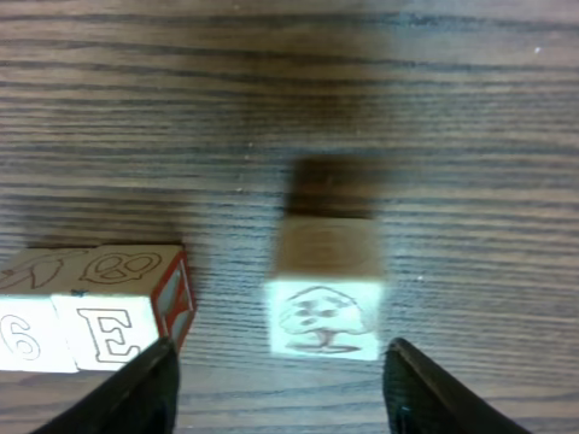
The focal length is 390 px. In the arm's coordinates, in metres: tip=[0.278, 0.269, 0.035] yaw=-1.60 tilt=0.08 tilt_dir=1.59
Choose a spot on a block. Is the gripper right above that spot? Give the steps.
Block: at (325, 287)
Where the gripper would land: (282, 327)
Gap right in the picture ≈ 0.011 m
Gap up in the picture ≈ 0.012 m
Picture right, in the arm's axes = (cos(yaw), sin(yaw)) = (cos(-1.60), sin(-1.60)) = (-0.029, -1.000)
Picture up, in the arm's axes = (-sin(yaw), cos(yaw)) = (1.000, -0.029)
Move = gap right * picture right + gap up * picture up = 0.011 * (-0.029, -1.000) + 0.012 * (1.000, -0.029) = (0.012, -0.011) m
Target = tip + move = (0.278, 0.269) + (0.012, -0.011) = (0.290, 0.258) m
Length of the move = sqrt(0.012^2 + (-0.011)^2) = 0.016 m
Lined up (within 0.02 m)? 0.016 < 0.02, so yes
